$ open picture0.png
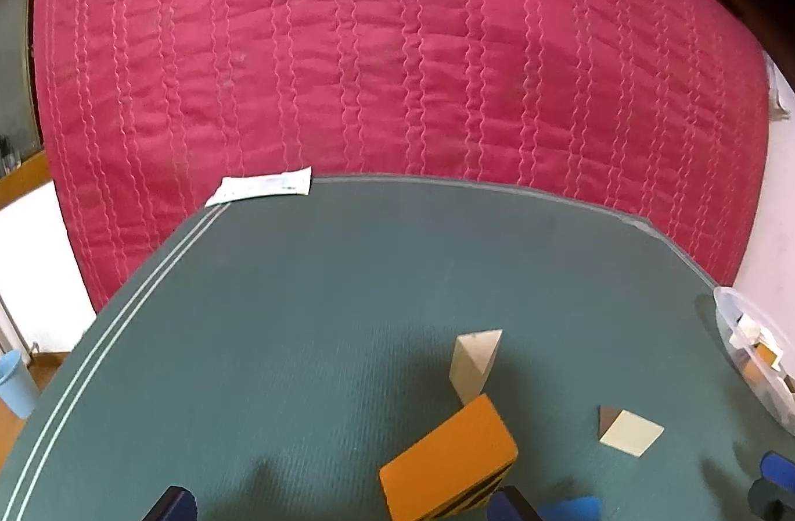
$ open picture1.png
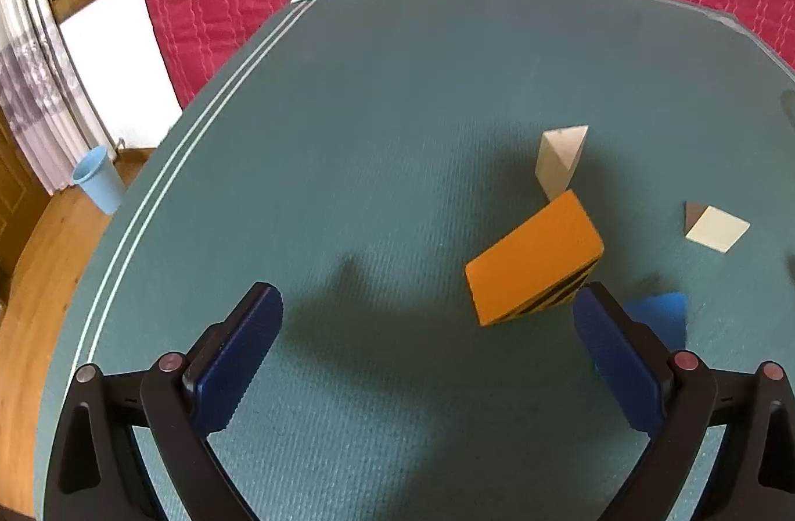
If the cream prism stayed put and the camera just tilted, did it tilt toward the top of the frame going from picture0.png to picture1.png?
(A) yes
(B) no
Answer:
B
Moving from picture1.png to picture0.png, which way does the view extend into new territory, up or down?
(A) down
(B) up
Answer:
B
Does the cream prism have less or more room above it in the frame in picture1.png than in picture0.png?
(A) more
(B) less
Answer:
B
